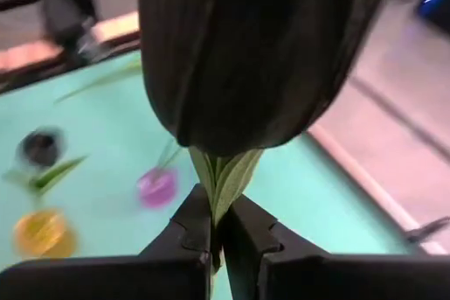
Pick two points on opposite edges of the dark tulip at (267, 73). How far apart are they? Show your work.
Real size ≈ 4.8 cm
Edge pixels: (144, 73), (347, 73)
Size in pixels = 347 - 144 = 203 px
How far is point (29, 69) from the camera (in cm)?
73.2
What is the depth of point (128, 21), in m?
0.861
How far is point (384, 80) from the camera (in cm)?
214.5
